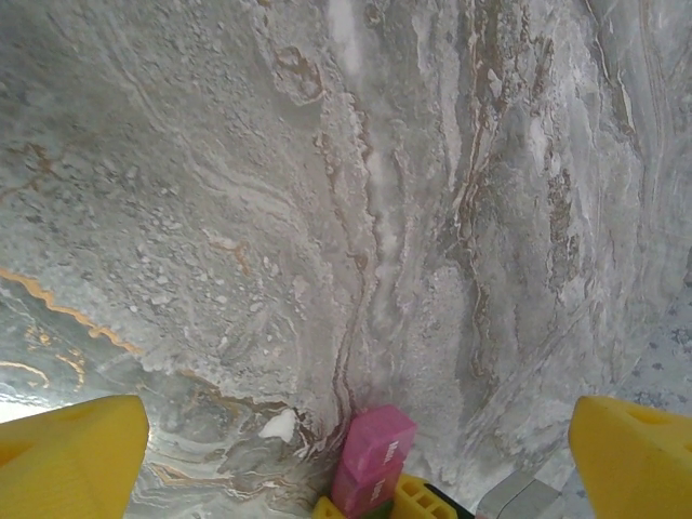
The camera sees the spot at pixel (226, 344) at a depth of 17 cm.
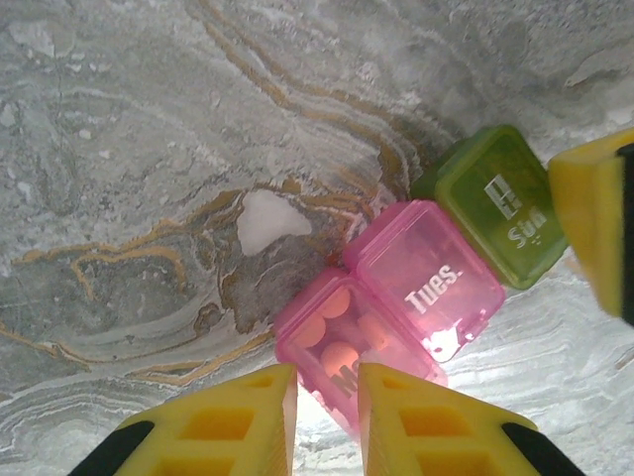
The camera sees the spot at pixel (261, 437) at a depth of 6 cm.
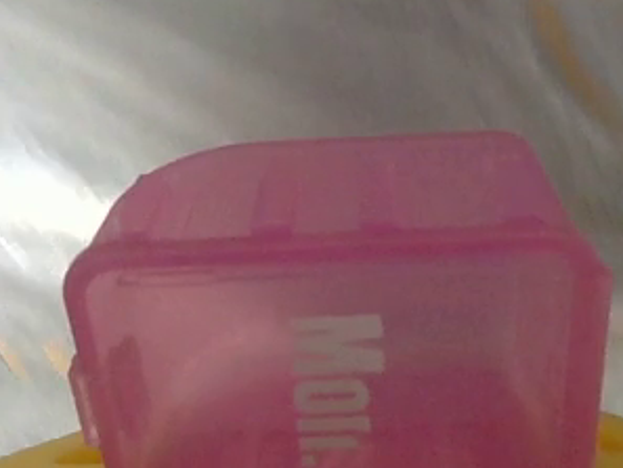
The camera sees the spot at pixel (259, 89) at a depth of 11 cm.
